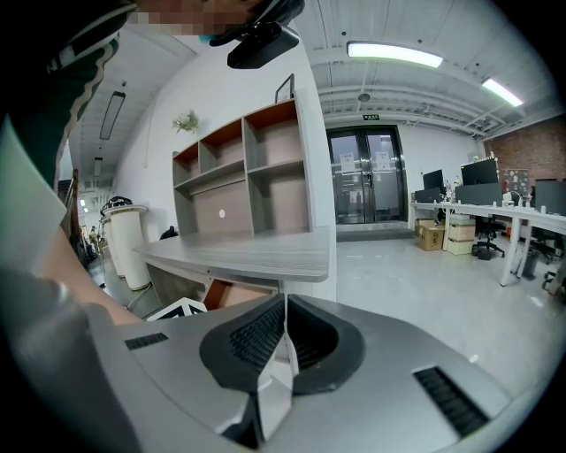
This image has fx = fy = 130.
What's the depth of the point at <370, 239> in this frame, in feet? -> 8.6 ft.
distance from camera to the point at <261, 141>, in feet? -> 2.1 ft.
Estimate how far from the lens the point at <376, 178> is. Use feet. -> 8.8 ft.
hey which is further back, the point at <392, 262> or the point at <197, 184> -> The point at <392, 262>.
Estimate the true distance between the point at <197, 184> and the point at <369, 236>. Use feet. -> 10.3 ft.
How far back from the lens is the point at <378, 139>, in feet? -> 8.1 ft.
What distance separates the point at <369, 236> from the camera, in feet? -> 8.8 ft.
